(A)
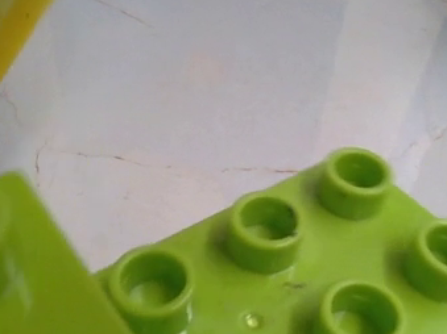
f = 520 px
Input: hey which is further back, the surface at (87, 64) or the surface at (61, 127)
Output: The surface at (87, 64)
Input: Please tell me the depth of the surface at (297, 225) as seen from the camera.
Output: 9.4 cm
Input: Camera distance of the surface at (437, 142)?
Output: 26.0 cm
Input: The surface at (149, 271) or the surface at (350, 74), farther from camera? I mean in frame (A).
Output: The surface at (350, 74)
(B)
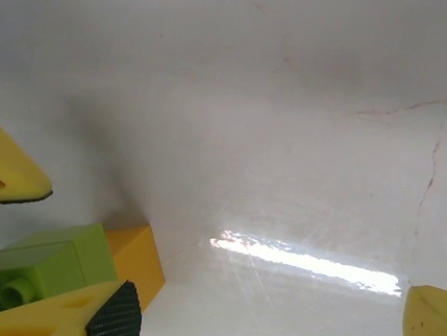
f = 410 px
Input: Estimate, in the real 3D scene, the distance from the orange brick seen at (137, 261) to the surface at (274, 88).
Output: 10.0 cm
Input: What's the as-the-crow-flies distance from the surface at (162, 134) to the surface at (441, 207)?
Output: 13.0 cm
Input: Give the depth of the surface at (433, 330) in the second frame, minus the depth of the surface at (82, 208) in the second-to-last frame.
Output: -13.4 cm
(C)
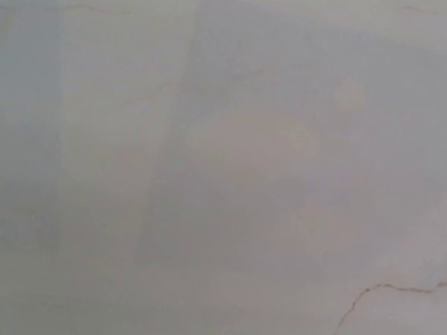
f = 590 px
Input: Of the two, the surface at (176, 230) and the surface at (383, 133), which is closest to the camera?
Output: The surface at (176, 230)
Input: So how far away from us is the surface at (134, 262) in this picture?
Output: 26.8 cm
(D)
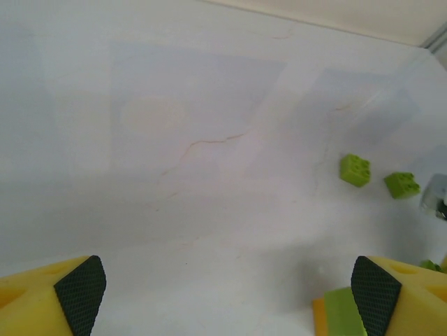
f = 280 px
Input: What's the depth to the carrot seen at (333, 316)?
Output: 20.4 cm
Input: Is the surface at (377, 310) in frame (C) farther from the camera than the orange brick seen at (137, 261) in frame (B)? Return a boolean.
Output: True
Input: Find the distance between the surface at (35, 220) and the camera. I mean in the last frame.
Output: 21.4 cm
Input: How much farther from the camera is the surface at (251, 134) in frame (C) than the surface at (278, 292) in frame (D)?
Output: 7.6 cm
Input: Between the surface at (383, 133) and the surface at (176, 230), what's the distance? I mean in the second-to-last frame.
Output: 14.6 cm
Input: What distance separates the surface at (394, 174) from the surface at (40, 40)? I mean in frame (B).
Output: 17.4 cm
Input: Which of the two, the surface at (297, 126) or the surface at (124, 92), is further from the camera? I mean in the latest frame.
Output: The surface at (297, 126)
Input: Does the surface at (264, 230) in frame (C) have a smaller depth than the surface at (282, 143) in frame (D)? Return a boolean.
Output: True
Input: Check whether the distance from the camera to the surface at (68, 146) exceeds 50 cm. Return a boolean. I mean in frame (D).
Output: False
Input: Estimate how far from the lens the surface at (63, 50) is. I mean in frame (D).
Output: 31.0 cm
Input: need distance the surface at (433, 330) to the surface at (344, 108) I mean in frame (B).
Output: 11.3 cm
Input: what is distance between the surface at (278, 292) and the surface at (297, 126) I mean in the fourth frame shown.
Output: 22.0 cm
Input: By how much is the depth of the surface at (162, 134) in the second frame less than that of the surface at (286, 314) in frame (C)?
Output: 7.6 cm
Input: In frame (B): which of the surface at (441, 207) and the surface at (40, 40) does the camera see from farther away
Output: The surface at (40, 40)
